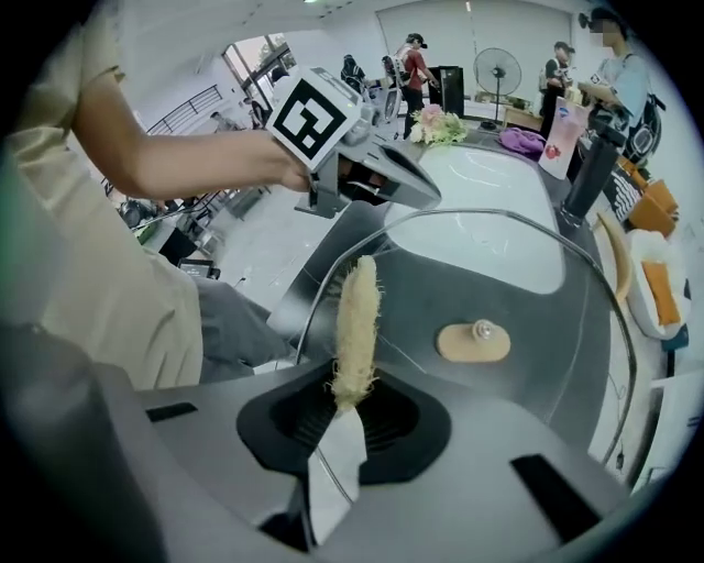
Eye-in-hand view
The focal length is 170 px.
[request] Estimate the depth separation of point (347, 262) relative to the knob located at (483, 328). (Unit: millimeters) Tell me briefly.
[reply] It's 122 mm farther away.
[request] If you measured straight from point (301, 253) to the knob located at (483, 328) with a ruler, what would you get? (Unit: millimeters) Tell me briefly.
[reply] 1484 mm
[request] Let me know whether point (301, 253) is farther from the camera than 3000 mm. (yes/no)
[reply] No
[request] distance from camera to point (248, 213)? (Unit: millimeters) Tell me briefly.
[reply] It's about 2197 mm away.
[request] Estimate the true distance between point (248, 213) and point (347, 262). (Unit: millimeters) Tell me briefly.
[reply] It's about 2699 mm.
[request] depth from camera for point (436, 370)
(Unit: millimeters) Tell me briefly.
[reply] Point (436, 370) sits about 144 mm away.
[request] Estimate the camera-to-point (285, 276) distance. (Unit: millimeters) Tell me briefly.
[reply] I'd say 1388 mm.
